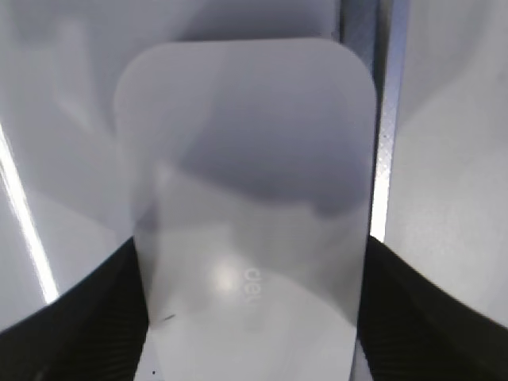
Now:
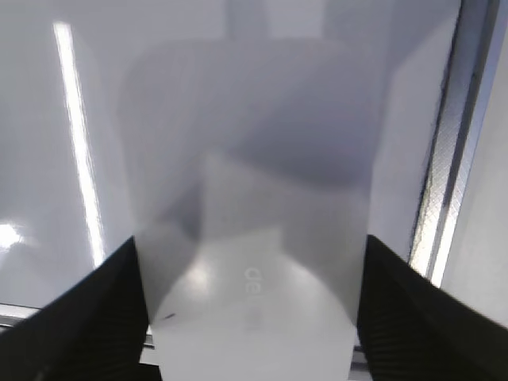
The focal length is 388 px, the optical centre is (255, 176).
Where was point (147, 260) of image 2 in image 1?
on the gripper
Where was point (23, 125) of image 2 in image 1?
out of view
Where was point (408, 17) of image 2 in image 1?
out of view
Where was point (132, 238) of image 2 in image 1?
on the gripper
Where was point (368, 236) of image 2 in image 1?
on the gripper
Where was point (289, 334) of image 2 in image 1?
out of view
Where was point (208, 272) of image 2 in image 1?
moved
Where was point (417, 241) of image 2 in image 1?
hidden
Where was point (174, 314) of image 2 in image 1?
moved
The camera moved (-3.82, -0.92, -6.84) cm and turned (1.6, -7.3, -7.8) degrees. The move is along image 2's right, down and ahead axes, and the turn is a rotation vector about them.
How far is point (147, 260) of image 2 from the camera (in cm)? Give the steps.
In image 1: it moves with the camera, so can't triangulate
Depth by eye ≈ 10.4 cm
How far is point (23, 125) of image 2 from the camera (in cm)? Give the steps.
In image 1: out of view, so can't triangulate
Depth by eye ≈ 20.8 cm
